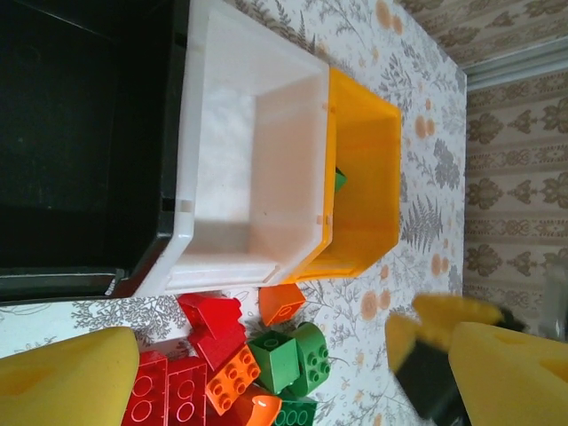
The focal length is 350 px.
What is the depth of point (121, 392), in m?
0.086
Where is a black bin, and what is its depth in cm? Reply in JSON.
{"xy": [80, 133], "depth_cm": 21.7}
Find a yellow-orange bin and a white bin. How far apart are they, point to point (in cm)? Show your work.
Yellow-orange bin: at (364, 196), depth ≈ 37.0 cm
White bin: at (256, 152), depth ≈ 31.3 cm
Gap in the image plane ≈ 11.6 cm
Depth gap = 37.0 - 31.3 = 5.7 cm
Distance = √(gap in the image plane² + depth gap²) = √(11.6² + 5.7²) = 12.9 cm
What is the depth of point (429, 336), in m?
0.222
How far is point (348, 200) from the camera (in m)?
0.383
